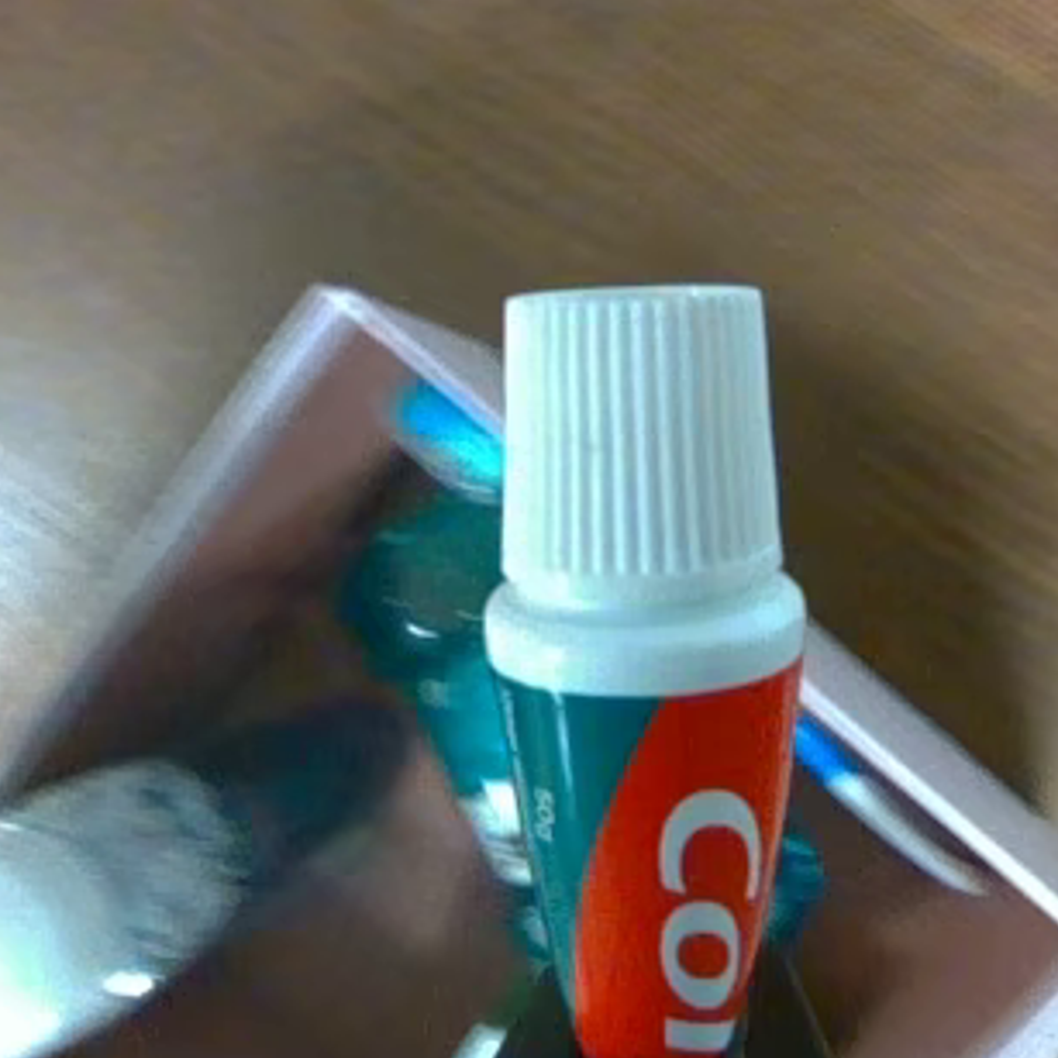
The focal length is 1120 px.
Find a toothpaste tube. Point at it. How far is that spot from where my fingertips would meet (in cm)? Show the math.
Where the fingertips would meet: pixel (625, 1020), depth ~ 9.5 cm
Toothpaste tube: pixel (649, 608), depth ~ 6.9 cm
Forward = object depth - fingertip depth = 6.9 - 9.5 = -2.6 cm
Right of the fingertips ~ 0.2 cm
Down from the fingertips ~ -3.5 cm
Total distance = sqrt(forward**2 + right**2 + down**2) = sqrt((-2.6)**2 + 0.2**2 + (-3.5)**2) = 4.4 cm
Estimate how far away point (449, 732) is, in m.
0.280
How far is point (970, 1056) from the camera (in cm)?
21.5
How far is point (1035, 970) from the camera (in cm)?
21.8
